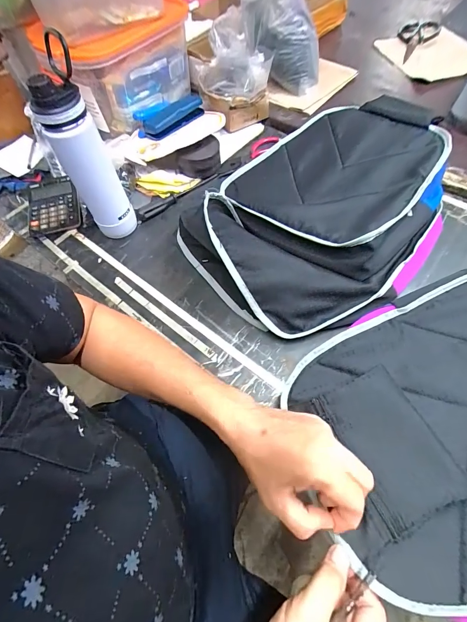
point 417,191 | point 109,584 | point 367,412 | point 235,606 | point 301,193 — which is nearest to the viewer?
point 109,584

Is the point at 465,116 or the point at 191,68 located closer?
the point at 465,116

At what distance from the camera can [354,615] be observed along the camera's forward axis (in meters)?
0.27

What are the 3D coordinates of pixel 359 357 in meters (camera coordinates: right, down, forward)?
(0.169, 0.062, 0.415)

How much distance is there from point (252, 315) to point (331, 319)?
0.12 m

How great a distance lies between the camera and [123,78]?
711 millimetres

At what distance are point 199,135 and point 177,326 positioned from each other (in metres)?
0.48

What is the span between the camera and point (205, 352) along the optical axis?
1.604ft

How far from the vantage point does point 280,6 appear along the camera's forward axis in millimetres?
655

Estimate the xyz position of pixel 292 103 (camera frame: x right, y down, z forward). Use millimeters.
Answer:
(156, -545, 795)

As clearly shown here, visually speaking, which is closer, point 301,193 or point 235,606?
point 235,606

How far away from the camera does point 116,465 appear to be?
0.31 meters

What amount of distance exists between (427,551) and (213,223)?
18.38 inches

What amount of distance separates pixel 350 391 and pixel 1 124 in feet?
3.18

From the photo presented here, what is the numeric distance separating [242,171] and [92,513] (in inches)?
22.60

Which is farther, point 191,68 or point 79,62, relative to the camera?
point 191,68

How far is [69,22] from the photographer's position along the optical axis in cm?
63.4

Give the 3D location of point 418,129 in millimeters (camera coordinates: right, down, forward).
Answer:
(372, -366, 613)

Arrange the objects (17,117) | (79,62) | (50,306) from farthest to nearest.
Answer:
(17,117) → (79,62) → (50,306)

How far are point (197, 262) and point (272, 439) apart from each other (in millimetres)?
360

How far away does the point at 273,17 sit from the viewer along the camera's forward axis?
0.68 meters

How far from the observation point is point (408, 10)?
0.93m

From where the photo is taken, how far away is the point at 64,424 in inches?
9.92
